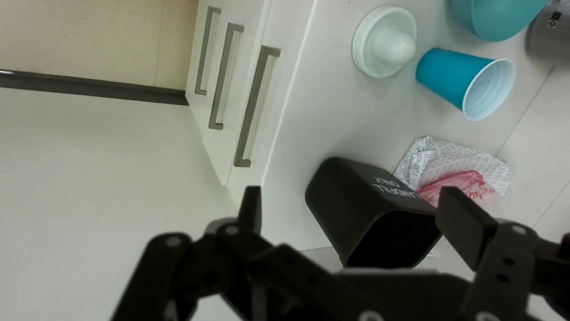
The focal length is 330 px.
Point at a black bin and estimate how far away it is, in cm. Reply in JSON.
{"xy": [356, 196], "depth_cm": 48.2}
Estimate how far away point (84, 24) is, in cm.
113.7
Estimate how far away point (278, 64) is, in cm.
56.0
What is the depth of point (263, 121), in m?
0.605
